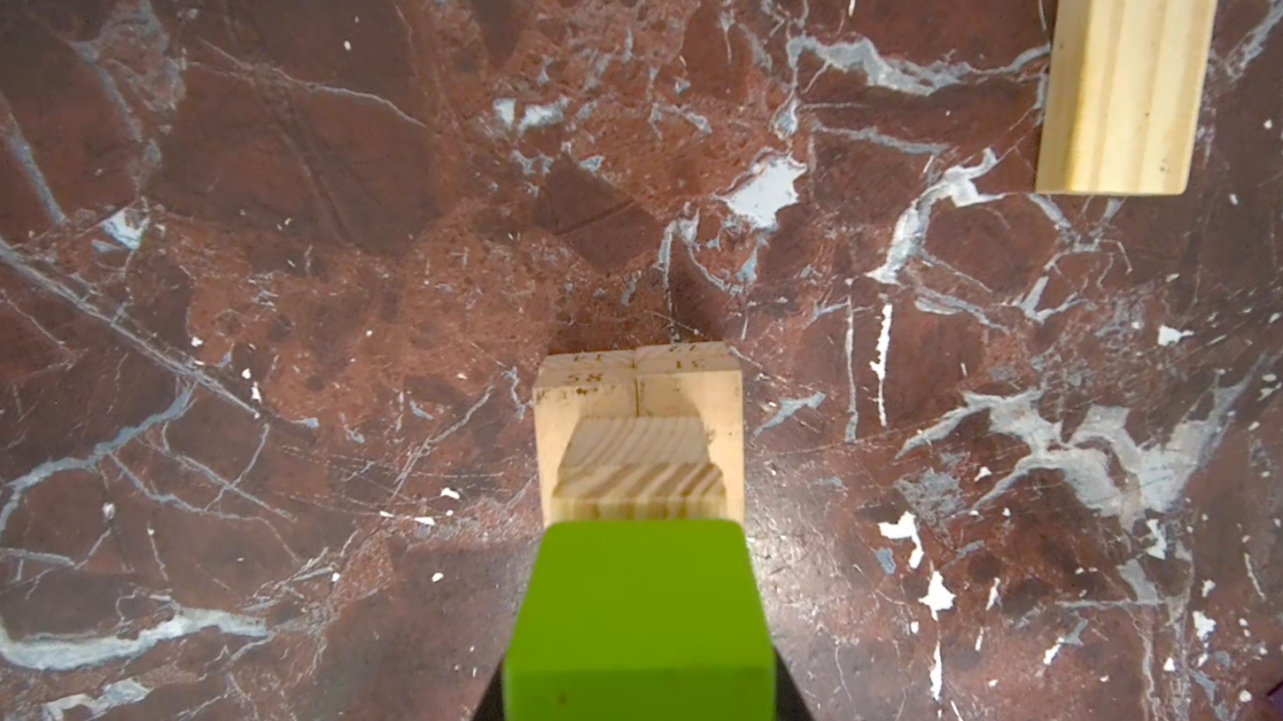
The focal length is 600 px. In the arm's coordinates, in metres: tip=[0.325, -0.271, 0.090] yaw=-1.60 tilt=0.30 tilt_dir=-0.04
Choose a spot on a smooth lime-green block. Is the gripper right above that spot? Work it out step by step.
Smooth lime-green block: at (637, 662)
Spot straight below the gripper: (655, 686)
Error right in the image ≈ -0.003 m
Error up in the image ≈ 0.023 m
Image right, in the arm's axes = (cos(yaw), sin(yaw)) = (cos(-1.60), sin(-1.60)) = (-0.029, -1.000)
Image up, in the arm's axes = (-sin(yaw), cos(yaw)) = (1.000, -0.029)
Move = error right × image right + error up × image up = -0.003 × (-0.029, -1.000) + 0.023 × (1.000, -0.029) = (0.023, 0.002) m
New position = tip + move = (0.325, -0.271) + (0.023, 0.002) = (0.348, -0.269) m
Distance to move = √(0.023² + 0.002²) = 0.023 m
Lined up (within 0.02 m)? 0.023 ≥ 0.02, so no
